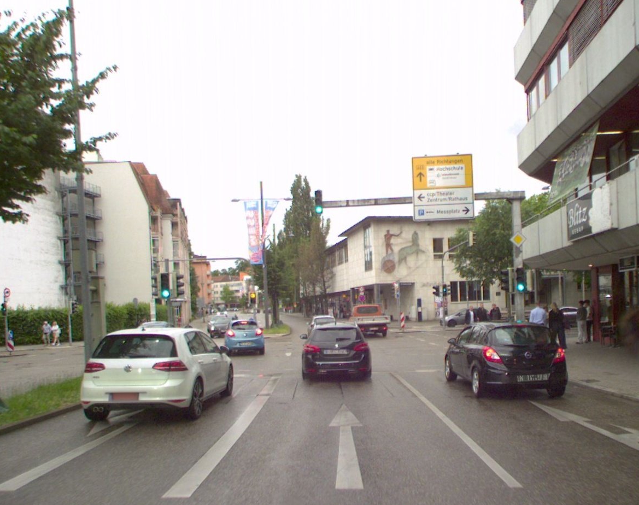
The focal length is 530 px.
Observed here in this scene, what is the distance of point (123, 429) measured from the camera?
7522 mm

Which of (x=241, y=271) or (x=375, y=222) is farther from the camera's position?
(x=375, y=222)

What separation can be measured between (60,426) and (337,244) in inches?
2444

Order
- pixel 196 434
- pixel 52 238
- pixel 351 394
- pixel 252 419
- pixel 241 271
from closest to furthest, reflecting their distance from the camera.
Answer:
pixel 196 434 → pixel 252 419 → pixel 351 394 → pixel 241 271 → pixel 52 238

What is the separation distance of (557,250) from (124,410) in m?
13.7

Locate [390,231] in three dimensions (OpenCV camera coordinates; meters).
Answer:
(6.81, -1.84, 50.82)

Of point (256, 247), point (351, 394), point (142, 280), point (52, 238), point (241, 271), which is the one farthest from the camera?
point (142, 280)

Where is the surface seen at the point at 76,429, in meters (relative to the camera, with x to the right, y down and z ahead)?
(-3.53, 2.56, 7.69)

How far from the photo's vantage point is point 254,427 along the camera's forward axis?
7.54m

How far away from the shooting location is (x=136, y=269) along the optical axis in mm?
71000

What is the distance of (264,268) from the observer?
41479mm

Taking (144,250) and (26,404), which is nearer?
(26,404)

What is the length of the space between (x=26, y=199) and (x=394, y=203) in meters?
12.4

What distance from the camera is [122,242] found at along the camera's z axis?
71.5m

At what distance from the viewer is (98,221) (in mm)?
72191

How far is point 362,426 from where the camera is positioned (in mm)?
7412

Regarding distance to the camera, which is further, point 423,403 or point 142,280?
point 142,280

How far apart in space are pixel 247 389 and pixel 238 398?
1.09 m

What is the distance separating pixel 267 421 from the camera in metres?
7.96

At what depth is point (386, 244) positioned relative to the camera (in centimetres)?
5061

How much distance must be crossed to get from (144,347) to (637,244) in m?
10.7

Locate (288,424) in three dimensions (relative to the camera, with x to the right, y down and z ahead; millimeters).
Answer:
(-460, 2523, 7673)

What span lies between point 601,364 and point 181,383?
10944 millimetres
